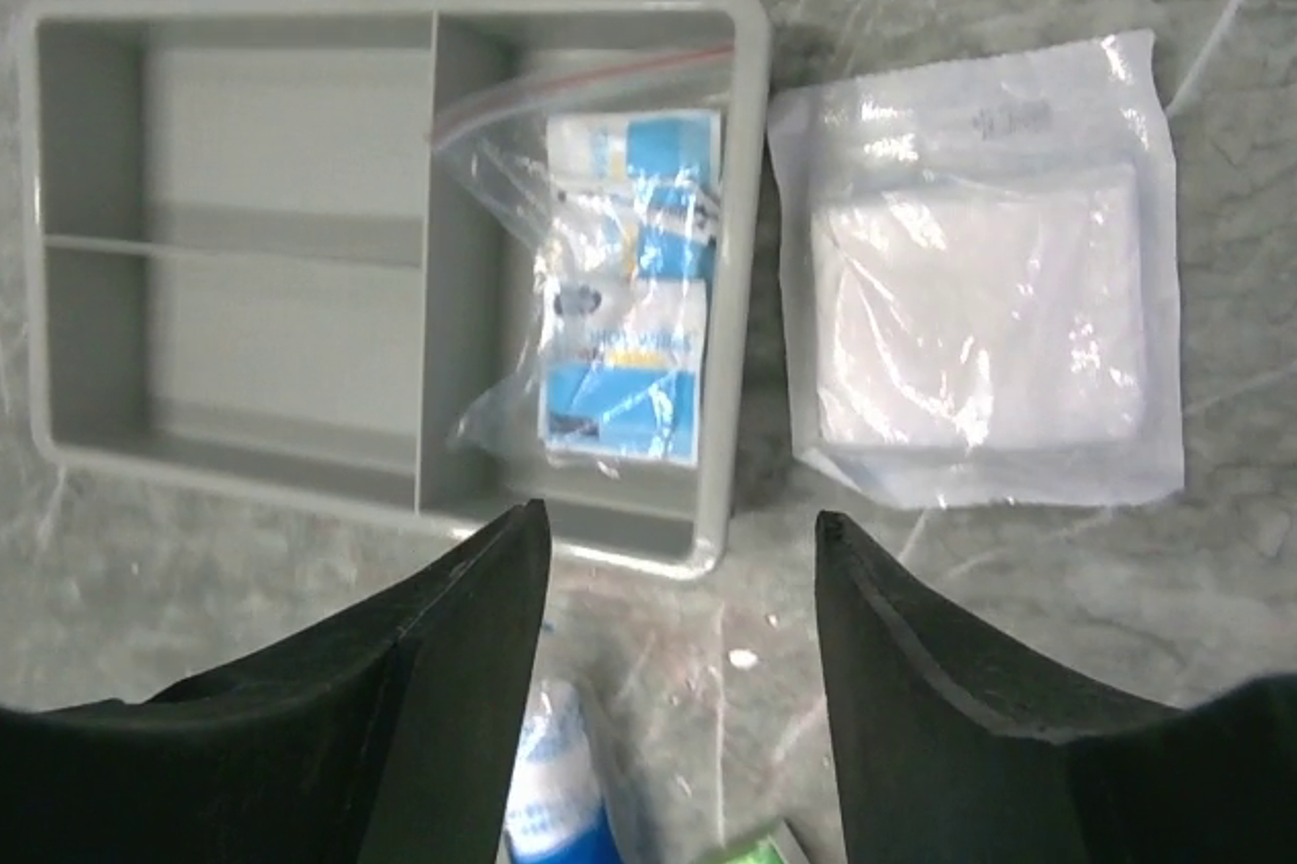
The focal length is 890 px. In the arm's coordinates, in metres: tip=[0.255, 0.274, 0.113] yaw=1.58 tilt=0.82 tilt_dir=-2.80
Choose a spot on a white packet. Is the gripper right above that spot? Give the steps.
White packet: pixel (973, 173)
Spot straight below the gripper: (810, 450)
Gap right in the image ≈ 0.041 m
Gap up in the image ≈ 0.070 m
Image right, in the arm's axes = (cos(yaw), sin(yaw)) = (cos(1.58), sin(1.58)) = (-0.009, 1.000)
Image up, in the arm's axes = (-sin(yaw), cos(yaw)) = (-1.000, -0.009)
Move = gap right × image right + gap up × image up = 0.041 × (-0.009, 1.000) + 0.070 × (-1.000, -0.009) = (-0.070, 0.040) m
Target = tip + move = (0.255, 0.274) + (-0.070, 0.040) = (0.185, 0.314) m
Distance to move = √((-0.070)² + 0.040²) = 0.081 m
Lined up (within 0.02 m)? 0.081 ≥ 0.02, so no
